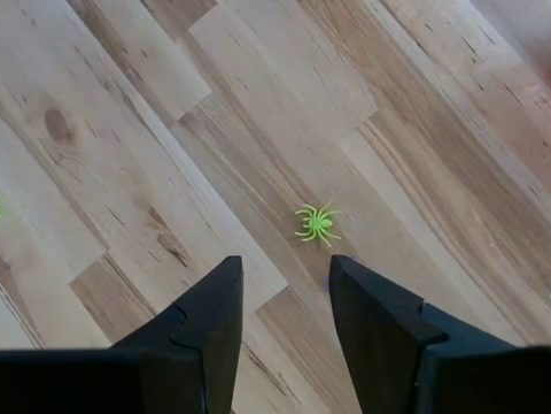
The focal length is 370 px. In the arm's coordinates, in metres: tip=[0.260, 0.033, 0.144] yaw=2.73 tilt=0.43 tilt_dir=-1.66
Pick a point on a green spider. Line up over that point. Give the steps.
Green spider: pixel (316, 222)
Spot straight below the gripper: (303, 244)
Error right in the image ≈ 0.010 m
Error up in the image ≈ 0.015 m
Image right, in the arm's axes = (cos(yaw), sin(yaw)) = (cos(2.73), sin(2.73)) = (-0.916, 0.400)
Image up, in the arm's axes = (-sin(yaw), cos(yaw)) = (-0.400, -0.916)
Move = error right × image right + error up × image up = 0.010 × (-0.916, 0.400) + 0.015 × (-0.400, -0.916) = (-0.015, -0.010) m
New position = tip + move = (0.260, 0.033) + (-0.015, -0.010) = (0.245, 0.023) m
Distance to move = √((-0.015)² + (-0.010)²) = 0.018 m
Lined up already (within 0.02 m)? 0.018 < 0.02, so yes
